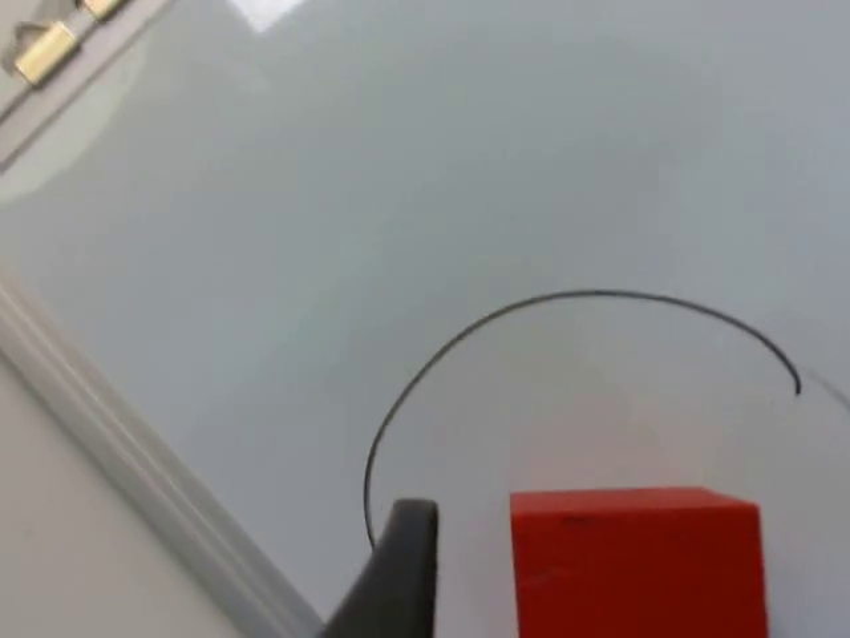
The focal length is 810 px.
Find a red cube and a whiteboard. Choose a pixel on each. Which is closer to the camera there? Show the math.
Red cube: at (612, 564), depth ≈ 16.5 cm
Whiteboard: at (306, 196), depth ≈ 22.9 cm
Depths: 16.5 < 22.9
Closer to the camera: red cube
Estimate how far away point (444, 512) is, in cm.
21.9
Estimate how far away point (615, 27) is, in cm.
22.5
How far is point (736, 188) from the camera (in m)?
0.219
